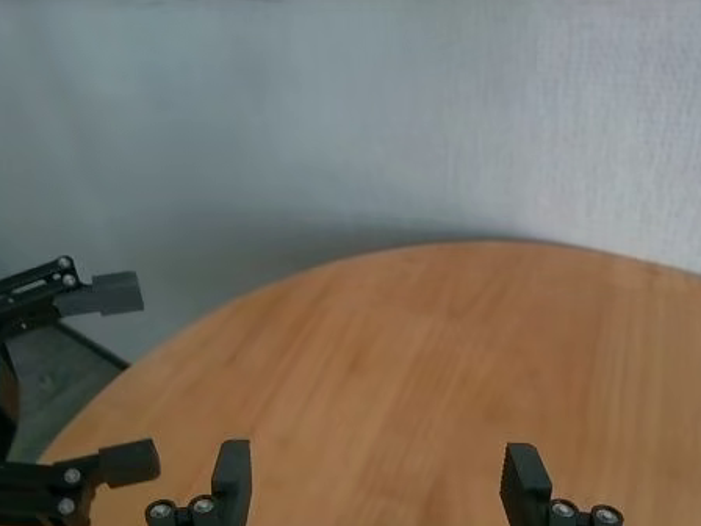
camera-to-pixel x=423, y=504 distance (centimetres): 36
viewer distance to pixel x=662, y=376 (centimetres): 41
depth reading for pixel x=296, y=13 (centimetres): 60
